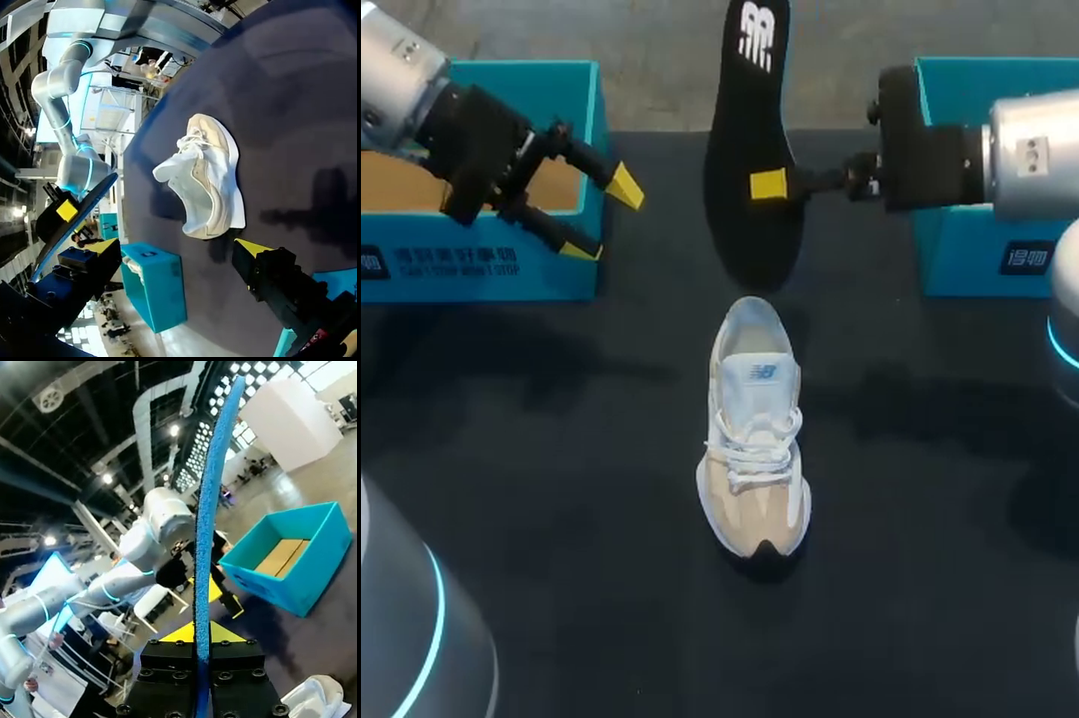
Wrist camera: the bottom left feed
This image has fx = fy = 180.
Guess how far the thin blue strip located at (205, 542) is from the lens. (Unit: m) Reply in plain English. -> I'd say 0.08 m.
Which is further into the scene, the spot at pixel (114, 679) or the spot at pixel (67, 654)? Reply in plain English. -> The spot at pixel (114, 679) is farther.
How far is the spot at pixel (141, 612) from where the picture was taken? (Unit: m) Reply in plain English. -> That's 1.72 m.
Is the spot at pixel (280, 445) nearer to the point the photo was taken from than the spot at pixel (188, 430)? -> yes
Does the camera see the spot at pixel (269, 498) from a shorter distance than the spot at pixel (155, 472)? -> yes
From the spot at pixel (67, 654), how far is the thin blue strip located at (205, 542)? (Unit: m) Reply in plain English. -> About 3.00 m, straight-line.
